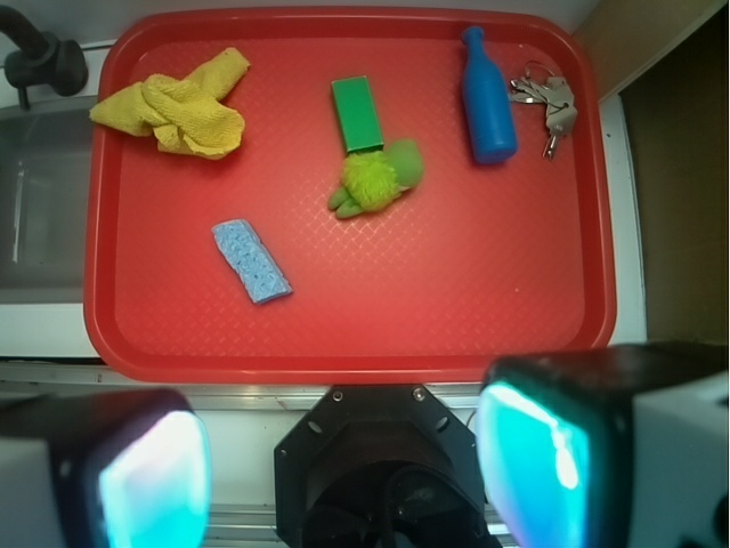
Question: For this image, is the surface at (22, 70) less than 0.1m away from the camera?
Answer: No.

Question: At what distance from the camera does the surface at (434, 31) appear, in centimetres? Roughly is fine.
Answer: 30cm.

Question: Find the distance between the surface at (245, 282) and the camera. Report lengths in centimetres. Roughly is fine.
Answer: 28cm.

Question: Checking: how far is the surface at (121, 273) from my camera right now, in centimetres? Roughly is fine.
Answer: 29cm.

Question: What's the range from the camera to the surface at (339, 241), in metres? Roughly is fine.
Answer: 0.29m.

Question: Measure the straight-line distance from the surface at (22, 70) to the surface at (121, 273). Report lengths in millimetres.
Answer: 197mm.

